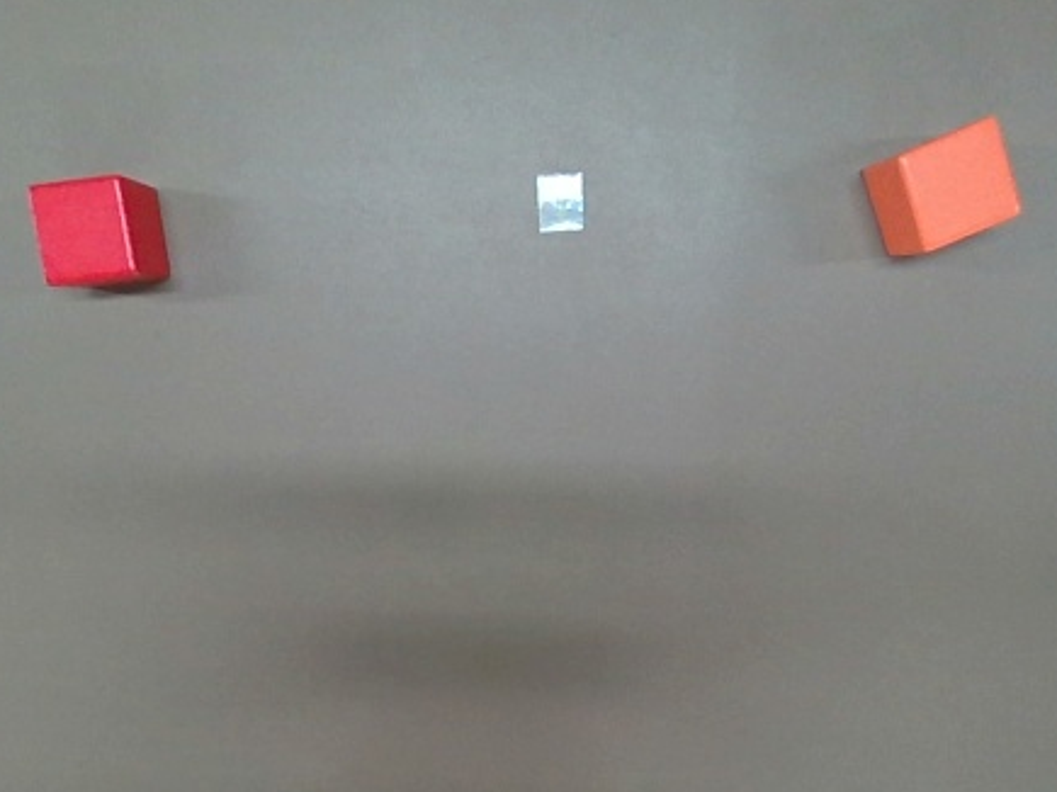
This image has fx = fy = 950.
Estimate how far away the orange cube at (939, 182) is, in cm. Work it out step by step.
Actual span ≈ 5.1 cm
Edges: (923, 141), (962, 238)
Span in the image = √((962 - 923)² + (238 - 141)²) = 105 px
Distance from the camera = focal length × actual span / span in the image = 950 × 5.1 / 105 = 46.1 cm
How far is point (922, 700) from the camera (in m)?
0.572
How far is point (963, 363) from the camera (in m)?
0.523
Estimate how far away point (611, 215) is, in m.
0.509
